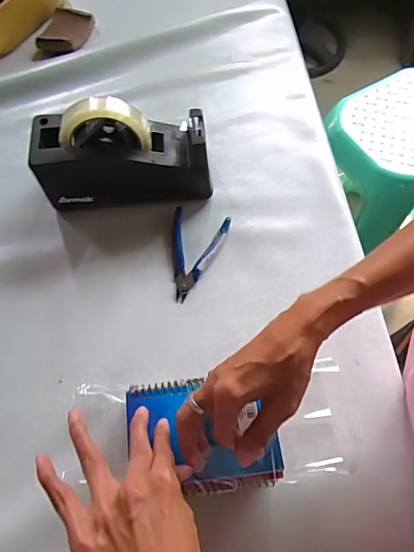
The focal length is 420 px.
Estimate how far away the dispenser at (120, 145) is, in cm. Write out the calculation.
Edges: (27, 160), (207, 148)
Physical size across the view ≈ 21.2 cm
Apparent size = √((207 - 27)² + (160 - 148)²) = 180 px
Depth = focal length · physical size / apparent size = 420 · 21.2 / 180 = 49.5 cm
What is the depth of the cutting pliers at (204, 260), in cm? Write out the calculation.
Edges: (230, 217), (176, 301)
Physical size across the view ≈ 11.8 cm
Apparent size = √((230 - 176)² + (301 - 217)²) = 100 px
Depth = focal length · physical size / apparent size = 420 · 11.8 / 100 = 49.6 cm
